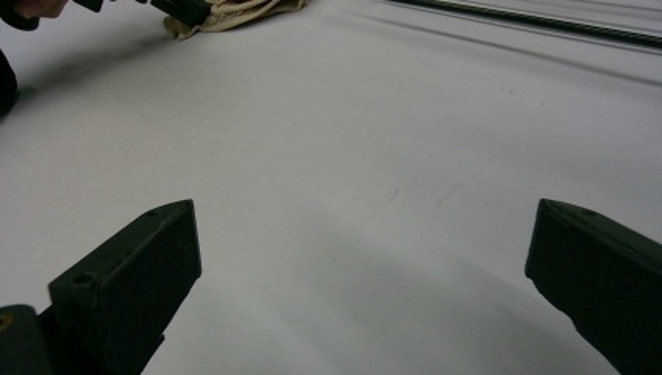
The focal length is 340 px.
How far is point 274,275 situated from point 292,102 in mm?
106

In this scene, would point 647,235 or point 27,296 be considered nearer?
point 647,235

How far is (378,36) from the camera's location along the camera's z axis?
8.66 inches

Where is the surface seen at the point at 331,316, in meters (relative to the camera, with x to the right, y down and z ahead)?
(0.001, 0.047, 0.124)

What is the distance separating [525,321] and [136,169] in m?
0.20

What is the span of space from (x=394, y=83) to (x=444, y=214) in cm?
8.8

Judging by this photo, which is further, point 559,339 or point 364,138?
point 364,138

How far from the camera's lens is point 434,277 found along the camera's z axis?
124mm

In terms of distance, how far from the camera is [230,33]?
0.868 ft

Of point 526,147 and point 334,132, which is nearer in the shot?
point 526,147

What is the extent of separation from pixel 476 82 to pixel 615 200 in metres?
0.08

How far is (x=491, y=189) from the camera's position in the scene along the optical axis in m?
0.14

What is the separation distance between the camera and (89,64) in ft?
0.94

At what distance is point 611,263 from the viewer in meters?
0.07

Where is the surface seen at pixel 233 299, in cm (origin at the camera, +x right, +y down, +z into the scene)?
(-3.9, 4.5, 13.6)

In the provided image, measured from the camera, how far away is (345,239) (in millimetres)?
140

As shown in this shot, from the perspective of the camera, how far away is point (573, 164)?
138 millimetres

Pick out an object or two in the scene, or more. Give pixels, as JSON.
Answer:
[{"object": "towel", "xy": [234, 13]}]
